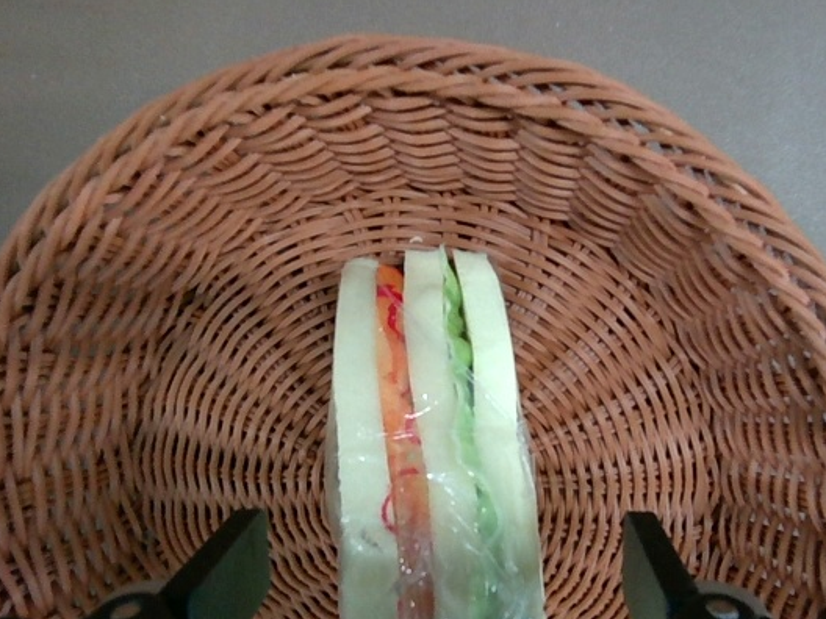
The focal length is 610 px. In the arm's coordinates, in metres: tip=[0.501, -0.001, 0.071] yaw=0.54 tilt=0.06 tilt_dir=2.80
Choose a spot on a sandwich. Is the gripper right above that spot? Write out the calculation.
Sandwich: pixel (438, 493)
Going straight down, the gripper lands at: (450, 521)
Gap right in the image ≈ -0.001 m
Gap up in the image ≈ 0.011 m
Image right, in the arm's axes = (cos(yaw), sin(yaw)) = (cos(0.54), sin(0.54)) = (0.858, 0.514)
Image up, in the arm's axes = (-sin(yaw), cos(yaw)) = (-0.514, 0.858)
Move = gap right · image right + gap up · image up = -0.001 · (0.858, 0.514) + 0.011 · (-0.514, 0.858) = (-0.007, 0.009) m
Goal = tip + move = (0.501, -0.001) + (-0.007, 0.009) = (0.494, 0.008) m
Length of the move = √((-0.007)² + 0.009²) = 0.011 m
Lined up (within 0.02 m)? 0.011 < 0.02, so yes
